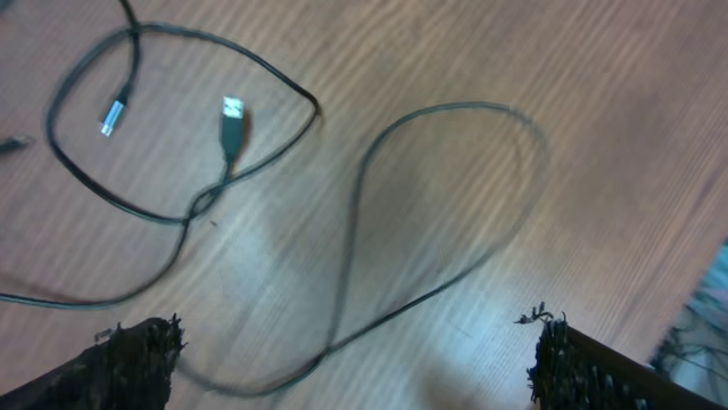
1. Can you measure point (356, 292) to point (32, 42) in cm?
32.0cm.
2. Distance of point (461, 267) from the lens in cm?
33.2cm.
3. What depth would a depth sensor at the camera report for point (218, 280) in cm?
30.5cm.
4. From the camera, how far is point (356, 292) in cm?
32.0cm.
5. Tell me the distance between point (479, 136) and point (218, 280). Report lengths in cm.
25.7cm.
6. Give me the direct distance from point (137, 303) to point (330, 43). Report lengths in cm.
26.6cm.
